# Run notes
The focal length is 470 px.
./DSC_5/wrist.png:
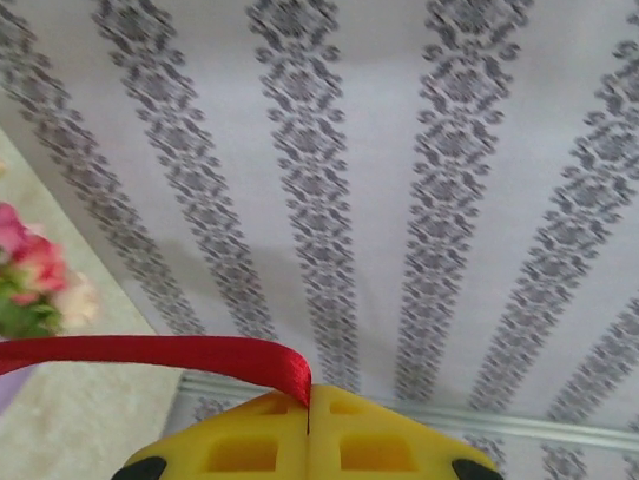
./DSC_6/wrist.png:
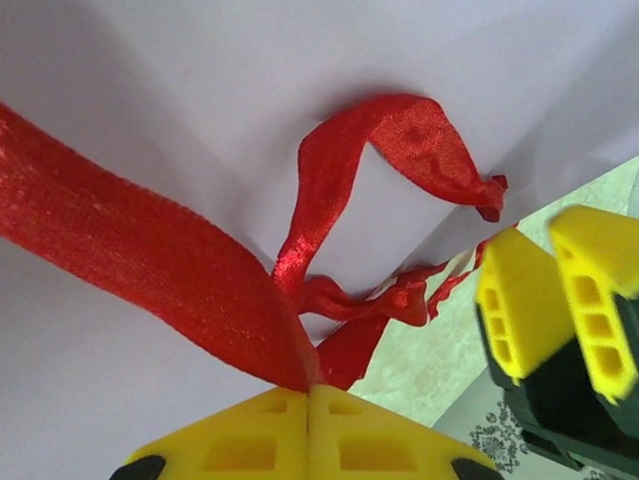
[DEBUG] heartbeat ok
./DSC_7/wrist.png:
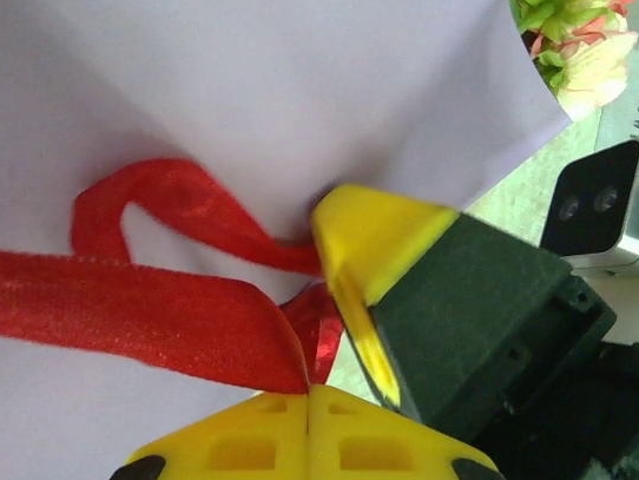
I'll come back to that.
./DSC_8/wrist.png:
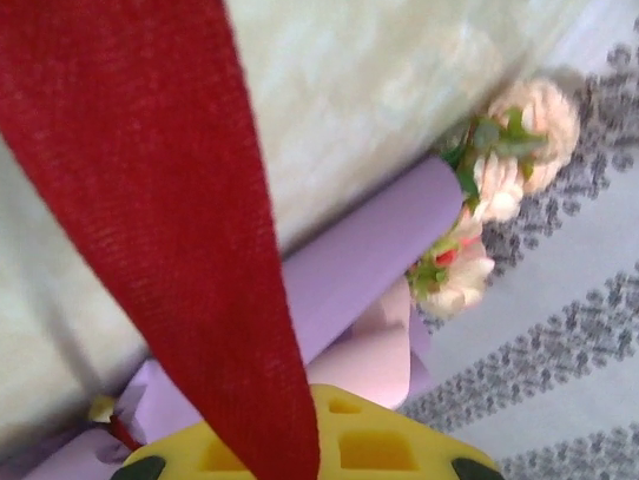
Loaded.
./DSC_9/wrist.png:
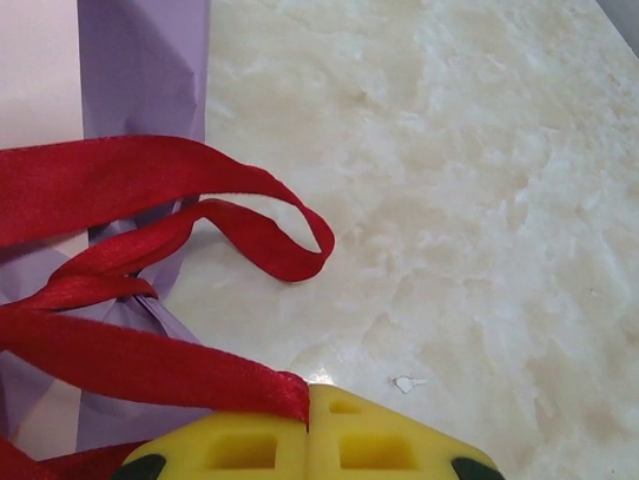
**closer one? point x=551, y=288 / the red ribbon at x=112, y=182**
the red ribbon at x=112, y=182

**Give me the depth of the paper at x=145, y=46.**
15.5cm

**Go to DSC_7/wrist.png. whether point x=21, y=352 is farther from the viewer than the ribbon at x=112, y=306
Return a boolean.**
true

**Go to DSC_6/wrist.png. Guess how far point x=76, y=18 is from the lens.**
11.4cm

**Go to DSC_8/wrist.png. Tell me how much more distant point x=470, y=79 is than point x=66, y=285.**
13.3cm

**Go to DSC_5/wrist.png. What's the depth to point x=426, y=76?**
37.7cm

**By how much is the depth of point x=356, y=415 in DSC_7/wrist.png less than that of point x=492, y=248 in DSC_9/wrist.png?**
17.9cm

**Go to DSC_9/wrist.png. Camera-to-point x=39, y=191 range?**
9.6cm

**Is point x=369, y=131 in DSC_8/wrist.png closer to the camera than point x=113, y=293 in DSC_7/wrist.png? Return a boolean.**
false

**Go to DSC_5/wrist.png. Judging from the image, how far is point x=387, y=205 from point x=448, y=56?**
17.9cm

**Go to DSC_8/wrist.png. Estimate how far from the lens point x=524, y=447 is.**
64.0cm

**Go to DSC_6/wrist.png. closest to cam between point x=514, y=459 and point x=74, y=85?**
point x=74, y=85

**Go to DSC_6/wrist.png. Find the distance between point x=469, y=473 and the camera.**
6.2cm

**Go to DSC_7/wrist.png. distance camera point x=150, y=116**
15.5cm

